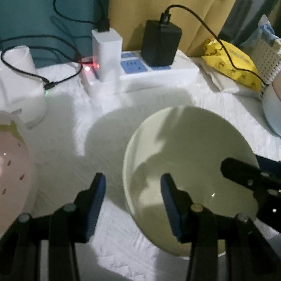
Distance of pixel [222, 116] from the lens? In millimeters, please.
Around 230 mm.
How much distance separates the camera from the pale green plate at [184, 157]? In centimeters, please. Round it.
The depth is 16 cm.
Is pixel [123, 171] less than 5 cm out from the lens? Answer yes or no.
no
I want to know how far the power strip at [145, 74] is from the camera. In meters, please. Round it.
Somewhere near 0.21 m.
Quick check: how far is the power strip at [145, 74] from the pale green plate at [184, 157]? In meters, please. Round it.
Looks like 0.13 m.
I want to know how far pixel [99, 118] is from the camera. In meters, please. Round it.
It's roughly 0.19 m from the lens.
